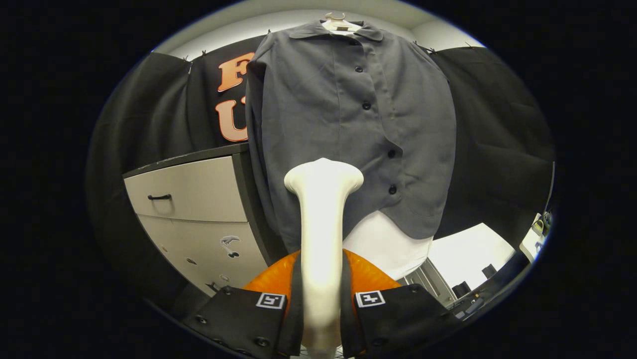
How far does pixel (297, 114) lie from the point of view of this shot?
About 10.3 in.
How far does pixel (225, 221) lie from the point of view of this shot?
About 12.6 in.
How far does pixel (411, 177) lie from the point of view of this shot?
About 11.5 in.
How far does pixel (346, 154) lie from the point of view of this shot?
About 10.6 in.
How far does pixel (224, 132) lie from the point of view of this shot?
About 34.0 in.
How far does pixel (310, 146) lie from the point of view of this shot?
About 10.7 in.
